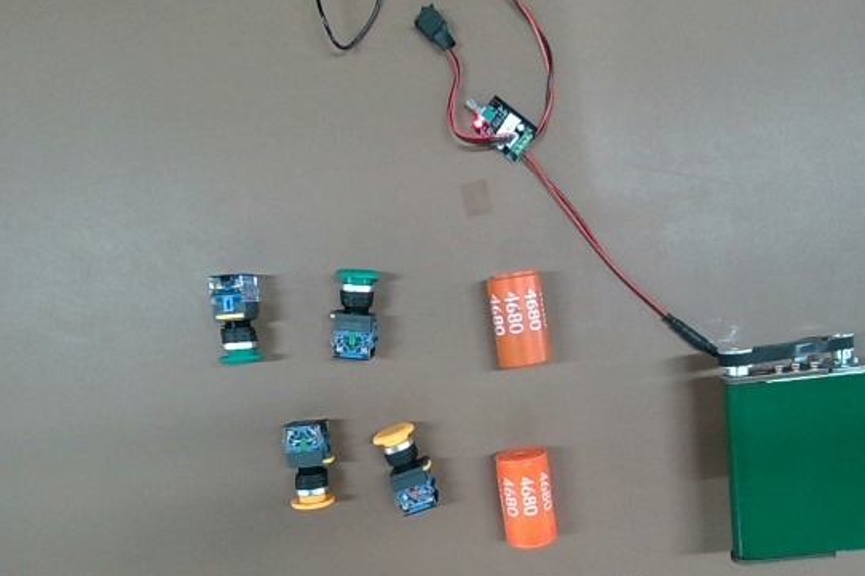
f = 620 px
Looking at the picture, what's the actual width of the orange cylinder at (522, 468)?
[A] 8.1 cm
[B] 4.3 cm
B
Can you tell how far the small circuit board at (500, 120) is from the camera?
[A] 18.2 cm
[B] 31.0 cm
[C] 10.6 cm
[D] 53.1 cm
D
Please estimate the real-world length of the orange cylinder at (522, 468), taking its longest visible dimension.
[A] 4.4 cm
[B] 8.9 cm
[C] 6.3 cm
B
